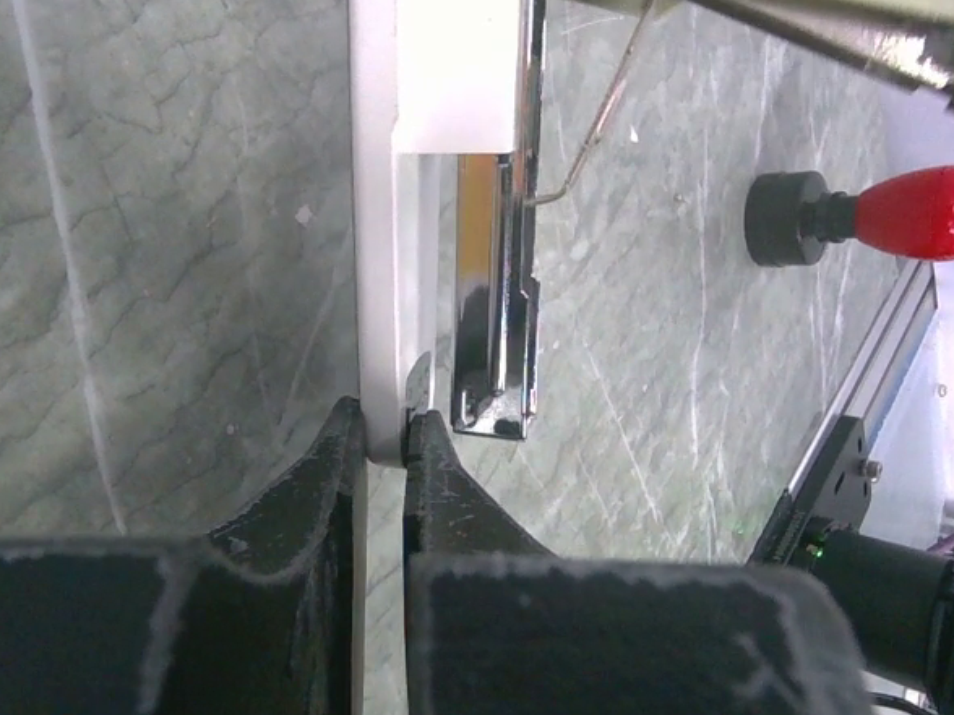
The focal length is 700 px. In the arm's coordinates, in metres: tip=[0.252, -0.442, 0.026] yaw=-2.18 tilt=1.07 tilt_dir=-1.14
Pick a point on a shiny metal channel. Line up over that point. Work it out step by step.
Shiny metal channel: at (494, 321)
Spot straight below the gripper: (396, 423)
Error right in the picture ≈ 0.002 m
Error up in the picture ≈ 0.022 m
Picture right, in the arm's axes = (cos(yaw), sin(yaw)) = (cos(-2.18), sin(-2.18)) = (-0.572, -0.820)
Picture up, in the arm's axes = (-sin(yaw), cos(yaw)) = (0.820, -0.572)
Move = error right × picture right + error up × picture up = 0.002 × (-0.572, -0.820) + 0.022 × (0.820, -0.572) = (0.017, -0.014) m
New position = tip + move = (0.252, -0.442) + (0.017, -0.014) = (0.269, -0.456) m
Length of the move = √(0.017² + (-0.014)²) = 0.022 m
Lined up before the move (within 0.02 m)? 0.022 ≥ 0.02, so no
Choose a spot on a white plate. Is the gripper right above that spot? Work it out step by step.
White plate: at (380, 192)
Spot straight below the gripper: (396, 423)
Error right in the picture ≈ -0.023 m
Error up in the picture ≈ 0.043 m
Picture right, in the arm's axes = (cos(yaw), sin(yaw)) = (cos(-2.18), sin(-2.18)) = (-0.572, -0.820)
Picture up, in the arm's axes = (-sin(yaw), cos(yaw)) = (0.820, -0.572)
Move = error right × picture right + error up × picture up = -0.023 × (-0.572, -0.820) + 0.043 × (0.820, -0.572) = (0.048, -0.006) m
New position = tip + move = (0.252, -0.442) + (0.048, -0.006) = (0.300, -0.448) m
Length of the move = √(0.048² + (-0.006)²) = 0.048 m
Lined up (within 0.02 m)? 0.048 ≥ 0.02, so no
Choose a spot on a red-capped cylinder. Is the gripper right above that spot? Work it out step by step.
Red-capped cylinder: at (867, 216)
Spot straight below the gripper: (396, 423)
Error right in the picture ≈ 0.218 m
Error up in the picture ≈ 0.065 m
Picture right, in the arm's axes = (cos(yaw), sin(yaw)) = (cos(-2.18), sin(-2.18)) = (-0.572, -0.820)
Picture up, in the arm's axes = (-sin(yaw), cos(yaw)) = (0.820, -0.572)
Move = error right × picture right + error up × picture up = 0.218 × (-0.572, -0.820) + 0.065 × (0.820, -0.572) = (-0.071, -0.216) m
New position = tip + move = (0.252, -0.442) + (-0.071, -0.216) = (0.181, -0.658) m
Length of the move = √((-0.071)² + (-0.216)²) = 0.227 m
Lined up (within 0.02 m)? 0.227 ≥ 0.02, so no
